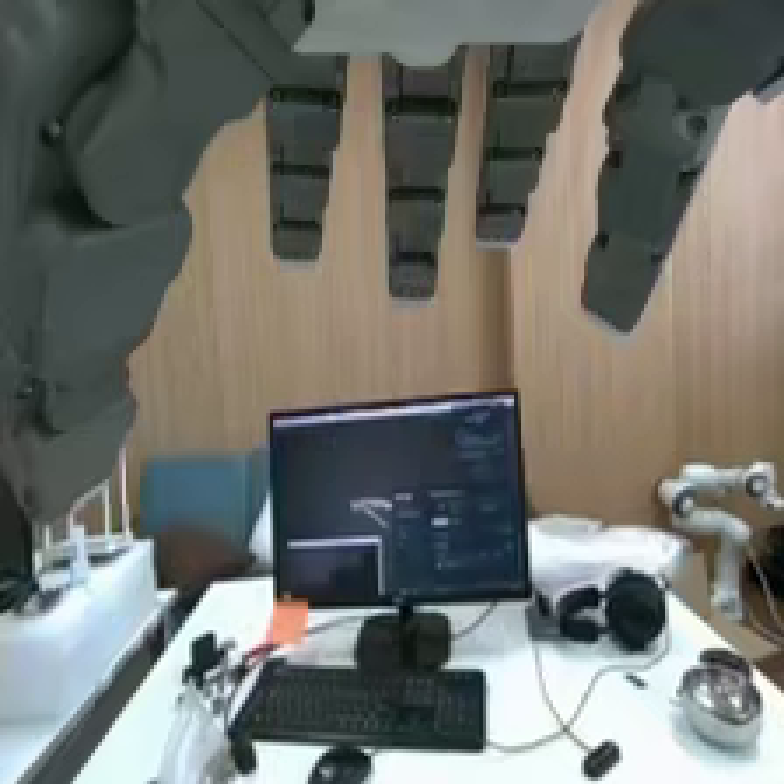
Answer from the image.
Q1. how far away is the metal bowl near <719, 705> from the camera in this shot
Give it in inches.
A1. 29.1 in

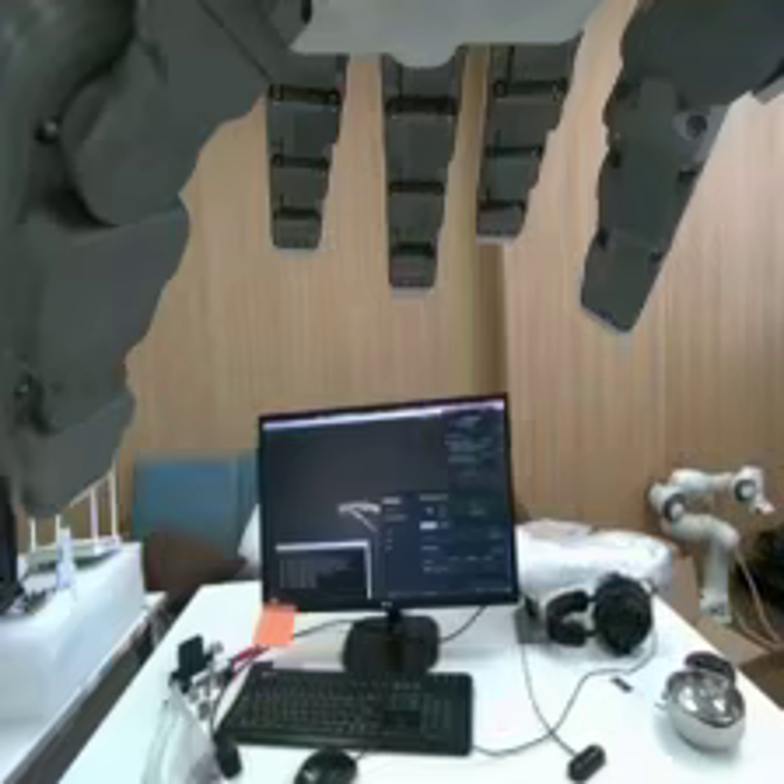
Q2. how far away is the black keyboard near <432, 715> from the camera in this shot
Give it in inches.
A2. 32.2 in

